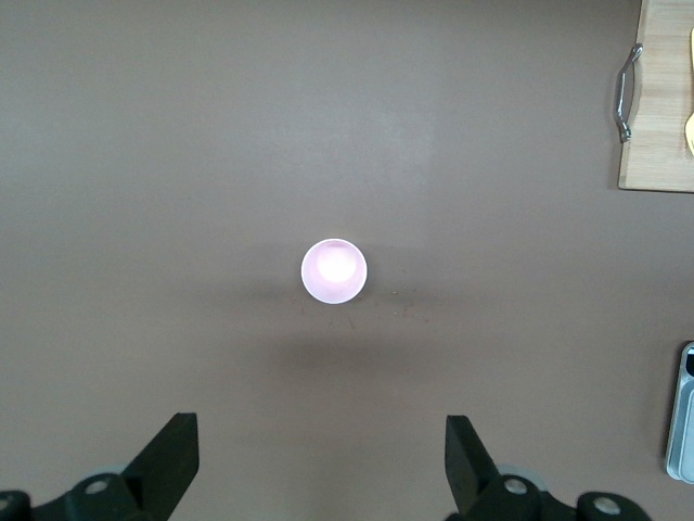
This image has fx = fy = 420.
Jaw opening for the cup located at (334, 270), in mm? 82 mm.
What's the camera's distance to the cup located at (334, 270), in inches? 21.7 in.
